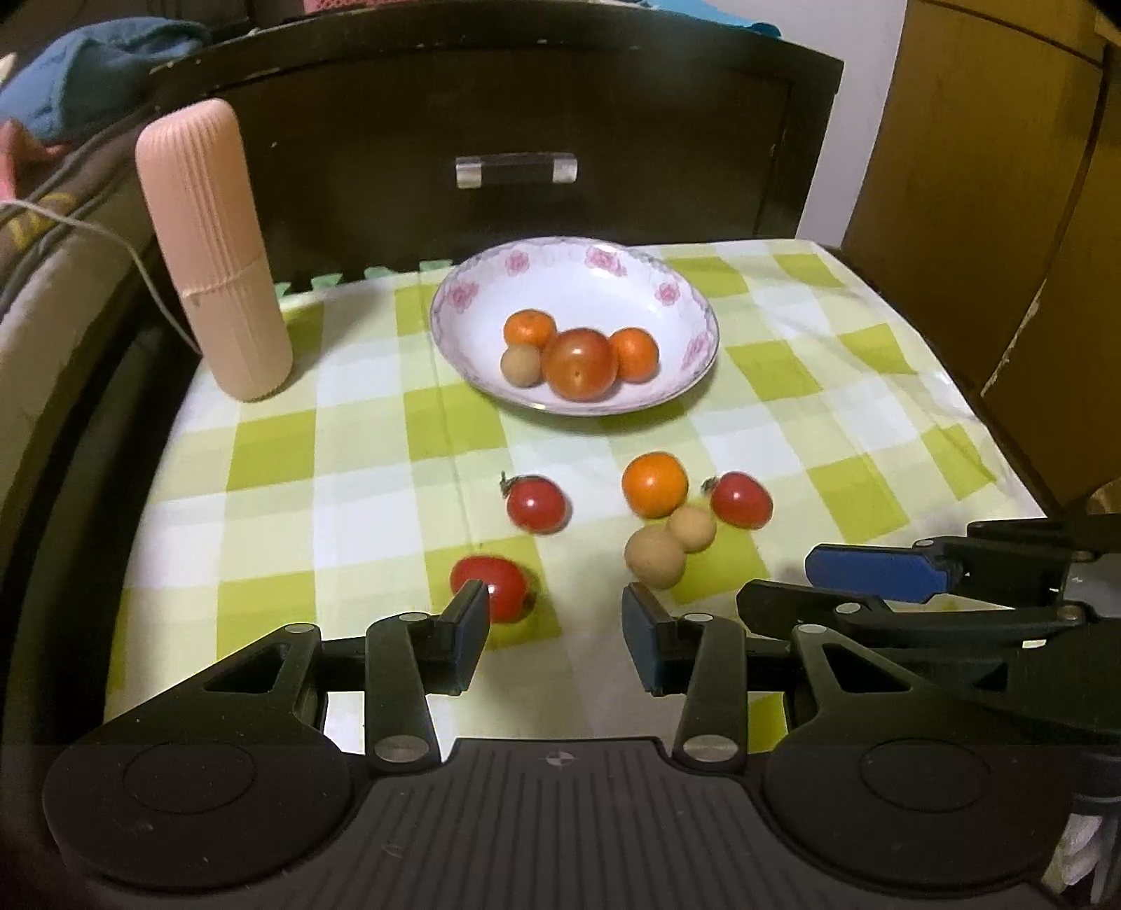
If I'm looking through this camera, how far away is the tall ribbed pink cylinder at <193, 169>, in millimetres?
approx. 173 millimetres

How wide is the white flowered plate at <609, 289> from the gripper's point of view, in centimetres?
approx. 18.2 centimetres

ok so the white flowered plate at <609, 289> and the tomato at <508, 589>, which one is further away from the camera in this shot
the white flowered plate

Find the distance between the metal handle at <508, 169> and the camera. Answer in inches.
approx. 13.4 inches

